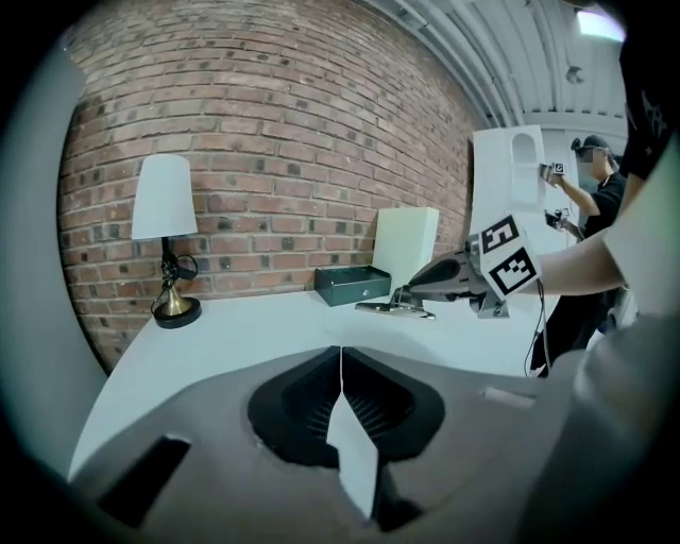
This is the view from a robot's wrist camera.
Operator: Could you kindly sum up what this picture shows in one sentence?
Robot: A wide-angle view from a gripper shows someone using another marker-covered gripper over a white table with a lamp and a green box, while a second person stands in the background.
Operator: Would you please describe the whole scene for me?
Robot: A lamp with a white shade, a dark green open box and a pale upright block stand on a white table against a red brick wall. From the right, an arm reaches in with a dark gripper bearing black-and-white square markers, near a shiny metallic object. Another person in dark clothes and headgear stands in the background by a white door or cabinet, and the camera's own gripper fills the foreground.
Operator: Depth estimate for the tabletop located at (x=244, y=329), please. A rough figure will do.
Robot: 13 inches
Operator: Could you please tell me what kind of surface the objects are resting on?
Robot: A smooth white tabletop.
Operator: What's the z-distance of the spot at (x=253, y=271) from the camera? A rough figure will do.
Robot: 19 inches
